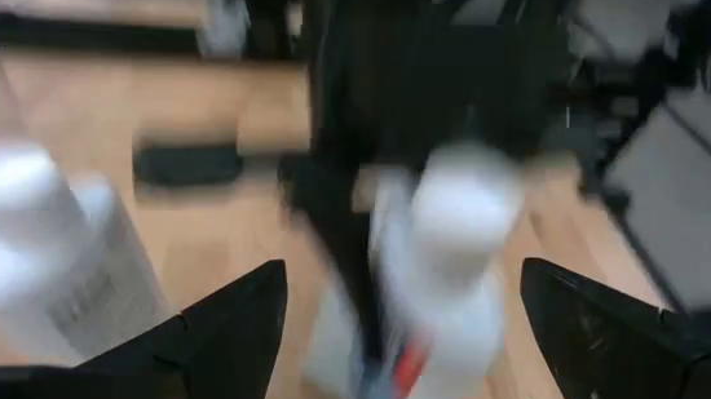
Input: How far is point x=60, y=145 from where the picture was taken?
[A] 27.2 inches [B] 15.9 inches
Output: B
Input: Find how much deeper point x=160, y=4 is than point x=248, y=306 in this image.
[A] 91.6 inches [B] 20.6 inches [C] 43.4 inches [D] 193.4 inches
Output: B
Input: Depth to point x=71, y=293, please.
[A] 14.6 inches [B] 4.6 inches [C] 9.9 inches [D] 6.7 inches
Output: D
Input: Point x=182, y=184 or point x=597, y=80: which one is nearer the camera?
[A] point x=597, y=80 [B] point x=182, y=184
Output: B
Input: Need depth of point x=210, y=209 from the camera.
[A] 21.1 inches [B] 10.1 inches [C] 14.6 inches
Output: C
